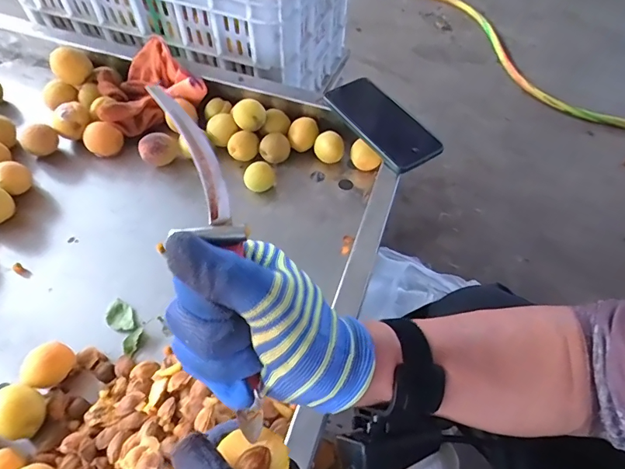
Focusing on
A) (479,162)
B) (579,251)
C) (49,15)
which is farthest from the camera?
(479,162)

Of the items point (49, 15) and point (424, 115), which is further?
point (424, 115)

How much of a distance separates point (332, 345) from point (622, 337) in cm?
19.2

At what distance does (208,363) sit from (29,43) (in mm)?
705

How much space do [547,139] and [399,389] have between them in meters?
1.024

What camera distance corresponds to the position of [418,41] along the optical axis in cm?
140.9

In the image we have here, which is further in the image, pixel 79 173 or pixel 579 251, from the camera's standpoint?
pixel 579 251

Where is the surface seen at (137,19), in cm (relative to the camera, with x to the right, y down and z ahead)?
(-28.0, -34.4, 70.9)

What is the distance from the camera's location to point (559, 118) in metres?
1.065

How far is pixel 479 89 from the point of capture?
1194mm

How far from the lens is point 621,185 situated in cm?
98.3

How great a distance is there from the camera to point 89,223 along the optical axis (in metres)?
0.596

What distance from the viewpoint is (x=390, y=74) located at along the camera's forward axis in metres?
1.239

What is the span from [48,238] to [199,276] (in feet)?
1.534

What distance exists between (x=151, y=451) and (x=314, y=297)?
0.715 feet

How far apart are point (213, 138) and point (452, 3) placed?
109.2 centimetres

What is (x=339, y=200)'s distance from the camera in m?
0.566

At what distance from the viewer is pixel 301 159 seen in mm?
606

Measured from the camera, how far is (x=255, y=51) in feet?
2.196

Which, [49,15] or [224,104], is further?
[49,15]

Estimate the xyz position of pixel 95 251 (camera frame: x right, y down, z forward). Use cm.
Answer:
(-29.0, 2.4, 59.7)

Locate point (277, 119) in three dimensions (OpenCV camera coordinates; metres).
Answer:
(-0.047, -0.158, 0.600)

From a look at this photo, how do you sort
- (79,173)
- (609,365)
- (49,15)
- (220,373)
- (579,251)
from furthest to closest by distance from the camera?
(579,251)
(49,15)
(79,173)
(609,365)
(220,373)
